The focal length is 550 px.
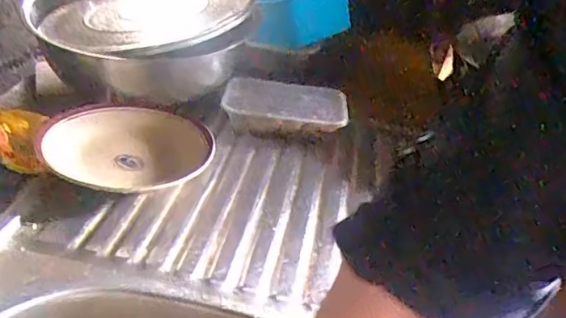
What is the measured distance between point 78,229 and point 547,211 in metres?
0.417

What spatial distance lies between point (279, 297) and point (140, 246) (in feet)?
0.475

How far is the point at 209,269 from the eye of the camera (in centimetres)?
51.6

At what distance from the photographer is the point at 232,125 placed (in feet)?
2.500

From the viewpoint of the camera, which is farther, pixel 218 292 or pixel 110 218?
pixel 110 218

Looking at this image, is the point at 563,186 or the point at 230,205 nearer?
the point at 563,186

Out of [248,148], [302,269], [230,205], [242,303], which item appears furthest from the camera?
[248,148]

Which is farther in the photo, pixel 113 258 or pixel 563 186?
pixel 113 258

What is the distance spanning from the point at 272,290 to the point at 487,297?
0.212 meters

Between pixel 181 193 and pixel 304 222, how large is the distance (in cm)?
14.1

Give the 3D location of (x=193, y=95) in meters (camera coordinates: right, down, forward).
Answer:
(-0.128, -0.091, 0.784)

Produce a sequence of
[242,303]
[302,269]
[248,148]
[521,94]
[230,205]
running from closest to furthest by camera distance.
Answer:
1. [521,94]
2. [242,303]
3. [302,269]
4. [230,205]
5. [248,148]

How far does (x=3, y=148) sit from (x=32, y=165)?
39 mm

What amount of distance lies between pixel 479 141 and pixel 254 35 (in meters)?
0.479

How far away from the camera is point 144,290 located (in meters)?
0.488

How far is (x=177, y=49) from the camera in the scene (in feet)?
2.239

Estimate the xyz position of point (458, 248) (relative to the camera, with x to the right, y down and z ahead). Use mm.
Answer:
(108, 56, 355)

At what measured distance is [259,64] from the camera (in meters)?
0.787

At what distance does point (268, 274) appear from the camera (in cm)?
52.7

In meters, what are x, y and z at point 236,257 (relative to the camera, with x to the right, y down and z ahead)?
(-0.046, 0.098, 0.538)

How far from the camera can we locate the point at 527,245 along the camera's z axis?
33.1 cm

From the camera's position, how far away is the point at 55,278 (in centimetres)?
48.0

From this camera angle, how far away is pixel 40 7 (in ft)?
2.539
